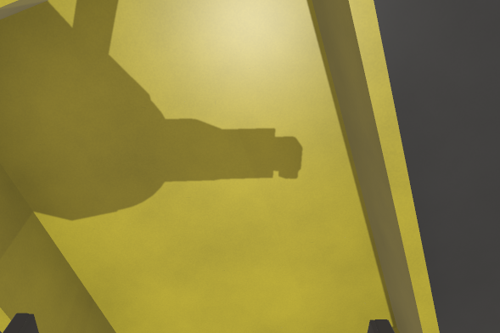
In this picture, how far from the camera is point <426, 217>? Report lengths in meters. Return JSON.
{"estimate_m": 0.213}
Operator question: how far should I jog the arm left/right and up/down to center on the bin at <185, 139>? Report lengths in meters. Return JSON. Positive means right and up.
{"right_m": -0.014, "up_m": 0.023}
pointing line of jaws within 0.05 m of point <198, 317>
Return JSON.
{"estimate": false}
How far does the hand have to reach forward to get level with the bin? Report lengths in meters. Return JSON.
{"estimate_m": 0.084}
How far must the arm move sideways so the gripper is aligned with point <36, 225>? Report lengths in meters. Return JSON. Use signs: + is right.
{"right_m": -0.090}
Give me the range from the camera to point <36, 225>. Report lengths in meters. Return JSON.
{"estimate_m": 0.195}
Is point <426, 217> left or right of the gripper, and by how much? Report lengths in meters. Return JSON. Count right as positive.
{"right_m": 0.116}
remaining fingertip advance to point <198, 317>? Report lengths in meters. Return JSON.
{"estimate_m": 0.083}
